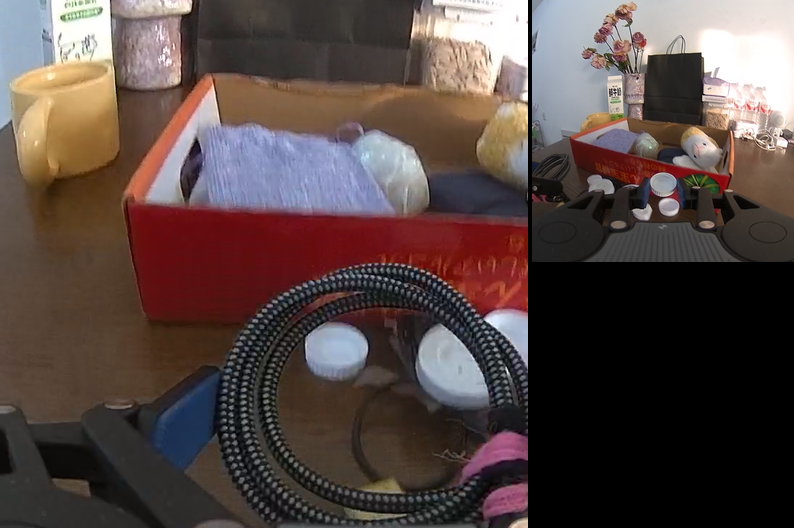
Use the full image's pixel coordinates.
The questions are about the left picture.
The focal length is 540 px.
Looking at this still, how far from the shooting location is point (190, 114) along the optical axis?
1.173 feet

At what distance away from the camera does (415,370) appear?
0.235m

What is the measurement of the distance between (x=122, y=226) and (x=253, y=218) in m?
0.161

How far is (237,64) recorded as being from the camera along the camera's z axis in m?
0.615

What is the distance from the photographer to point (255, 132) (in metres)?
0.355

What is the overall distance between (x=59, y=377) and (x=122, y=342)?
1.52 inches

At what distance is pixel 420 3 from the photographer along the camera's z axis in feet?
1.843

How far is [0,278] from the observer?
1.037 feet

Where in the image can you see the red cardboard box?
(383,251)

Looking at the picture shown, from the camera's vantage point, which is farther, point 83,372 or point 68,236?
point 68,236

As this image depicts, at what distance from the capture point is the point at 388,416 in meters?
0.228

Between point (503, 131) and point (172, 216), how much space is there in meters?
0.242

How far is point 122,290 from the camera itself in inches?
12.14

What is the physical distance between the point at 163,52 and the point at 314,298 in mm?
552

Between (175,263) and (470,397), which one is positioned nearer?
(470,397)

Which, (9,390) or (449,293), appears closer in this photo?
(449,293)

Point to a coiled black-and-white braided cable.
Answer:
(383, 390)

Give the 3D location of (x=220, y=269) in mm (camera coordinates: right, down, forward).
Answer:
(-21, 3, 256)

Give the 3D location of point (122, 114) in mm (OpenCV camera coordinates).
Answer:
(-159, -158, 563)

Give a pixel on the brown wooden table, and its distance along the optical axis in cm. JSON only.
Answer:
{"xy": [20, 310], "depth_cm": 29.2}
